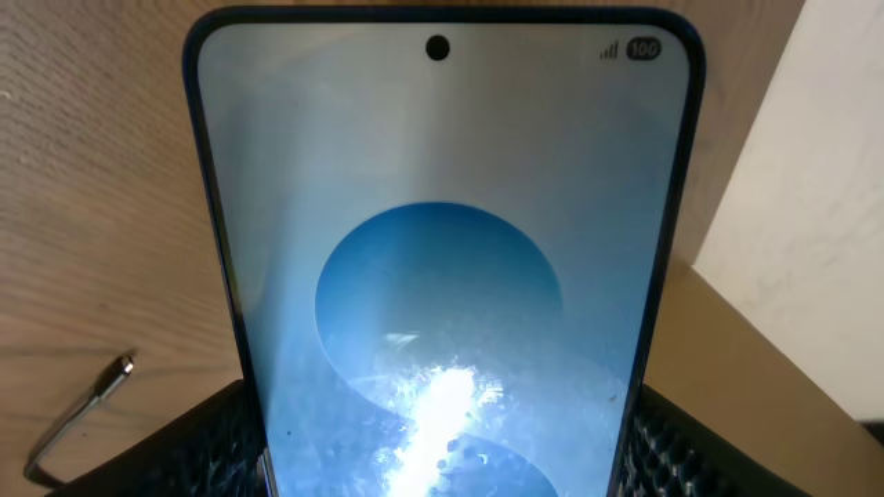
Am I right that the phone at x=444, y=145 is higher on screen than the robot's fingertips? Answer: Yes.
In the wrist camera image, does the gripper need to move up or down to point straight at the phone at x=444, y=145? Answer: Up, as the camera sees it.
